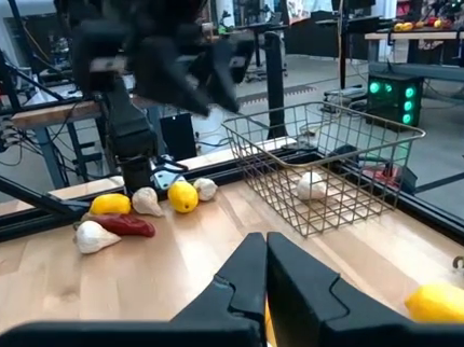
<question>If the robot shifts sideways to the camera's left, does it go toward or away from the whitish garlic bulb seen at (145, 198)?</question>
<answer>Toward</answer>
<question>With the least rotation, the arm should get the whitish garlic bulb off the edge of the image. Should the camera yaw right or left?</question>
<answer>Right</answer>
